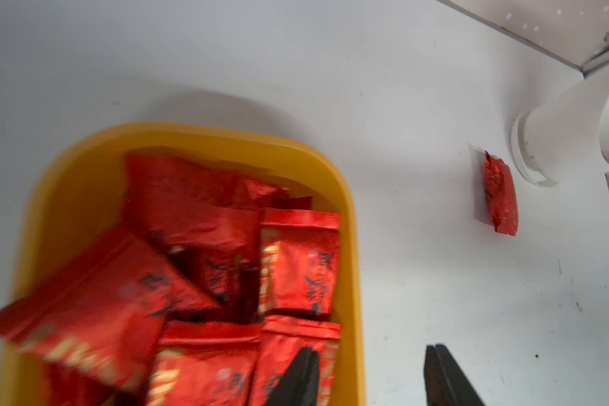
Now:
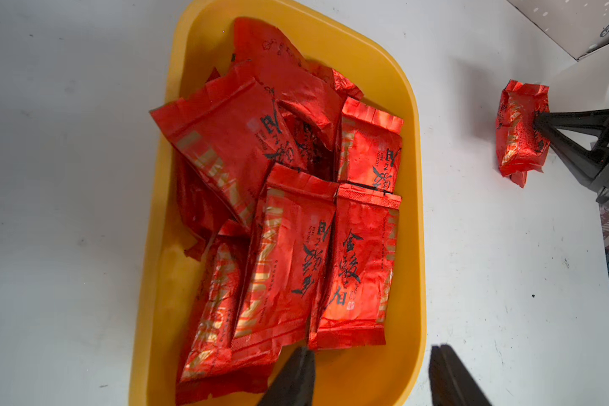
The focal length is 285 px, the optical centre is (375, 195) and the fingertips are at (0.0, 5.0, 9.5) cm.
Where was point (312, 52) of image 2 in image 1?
[228, 157]
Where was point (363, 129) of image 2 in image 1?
[289, 237]
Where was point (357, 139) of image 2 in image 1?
[282, 250]
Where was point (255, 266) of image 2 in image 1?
out of view
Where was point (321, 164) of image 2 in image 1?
[248, 279]
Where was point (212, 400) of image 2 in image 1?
out of view
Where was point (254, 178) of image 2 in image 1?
[138, 344]
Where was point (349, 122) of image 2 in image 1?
[270, 233]
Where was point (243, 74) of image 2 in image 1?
[114, 236]
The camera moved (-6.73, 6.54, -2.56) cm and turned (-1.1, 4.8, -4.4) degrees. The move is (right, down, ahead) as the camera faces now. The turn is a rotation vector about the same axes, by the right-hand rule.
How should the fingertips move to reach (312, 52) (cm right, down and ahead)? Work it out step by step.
Same point in image 1: (228, 157)
Lens distortion: small
Without the rotation = (228, 157) rotated by (1.1, -4.8, 4.4) degrees = (200, 137)
Shift in x = 200 - 312 = -112 px
Pixels from centre = 200 - 375 = -175 px
Depth = (focal length * move right - pixels from centre * move ahead) / shift = (285 * (-6.73) - (-175) * (-2.56)) / (-112) = (-1918.05 - 448) / (-112) = -2366.05 / (-112) = 21.1 cm
Right of the camera: about -4.7 cm
Down from the camera: about -9.9 cm
Offset = (right, down, depth) - fingertips = (-4.7, -9.9, 21.1) - (0.0, 5.0, 9.5) = (-4.7, -14.9, 11.6) cm
If I closed now, would that point be between the fingertips? no
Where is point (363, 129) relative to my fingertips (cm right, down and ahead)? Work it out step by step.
Same point in image 1: (289, 237)
Lens distortion: small
Without the rotation = (289, 237) rotated by (1.1, -4.8, 4.4) degrees = (260, 225)
Shift in x = 260 - 363 = -103 px
Pixels from centre = 260 - 375 = -115 px
Depth = (focal length * move right - pixels from centre * move ahead) / shift = (285 * (-6.73) - (-115) * (-2.56)) / (-103) = (-1918.05 - 294.4) / (-103) = -2212.45 / (-103) = 21.5 cm
Right of the camera: about -0.9 cm
Down from the camera: about -4.6 cm
Offset = (right, down, depth) - fingertips = (-0.9, -4.6, 21.5) - (0.0, 5.0, 9.5) = (-0.9, -9.6, 12.0) cm
If I closed now, would that point be between the fingertips? no
